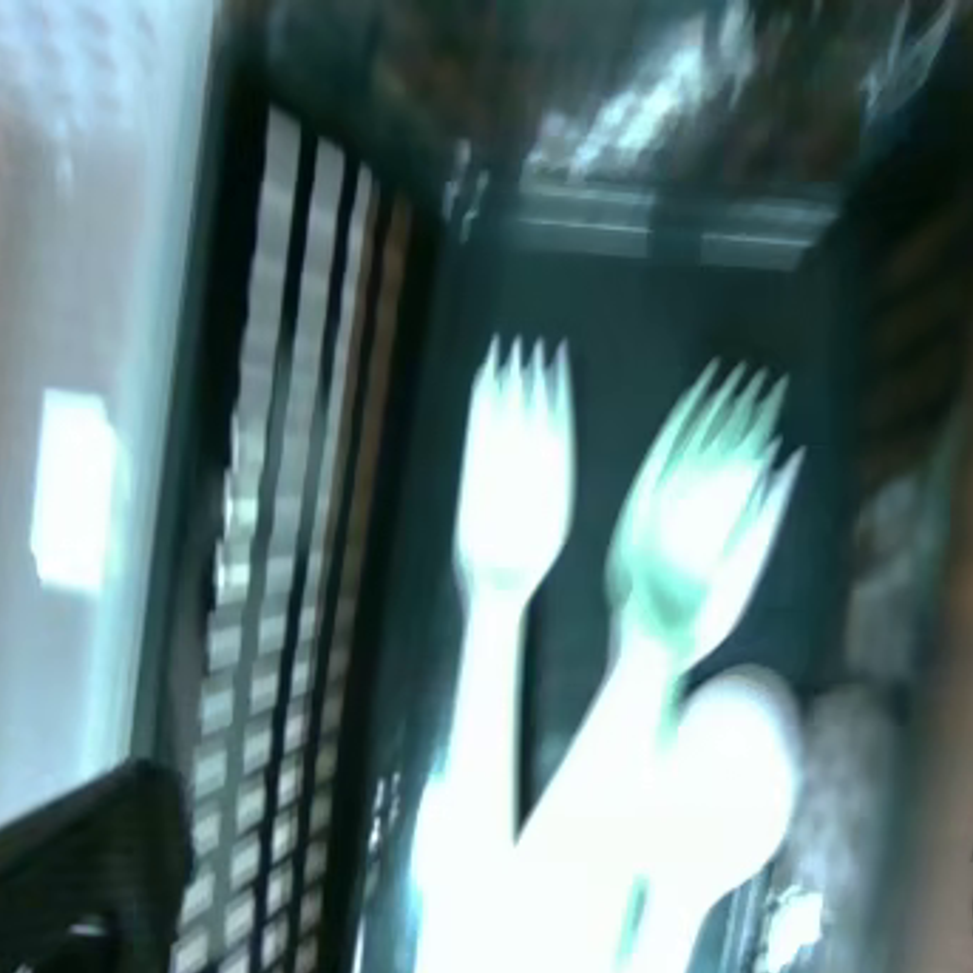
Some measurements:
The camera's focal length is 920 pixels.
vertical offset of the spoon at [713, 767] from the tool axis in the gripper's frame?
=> 0.076 m down.
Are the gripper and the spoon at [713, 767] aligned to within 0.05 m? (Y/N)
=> N.
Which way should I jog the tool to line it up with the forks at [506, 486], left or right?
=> Left.
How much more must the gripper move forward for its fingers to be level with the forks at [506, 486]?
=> 0.138 m.
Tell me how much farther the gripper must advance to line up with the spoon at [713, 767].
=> 0.102 m.
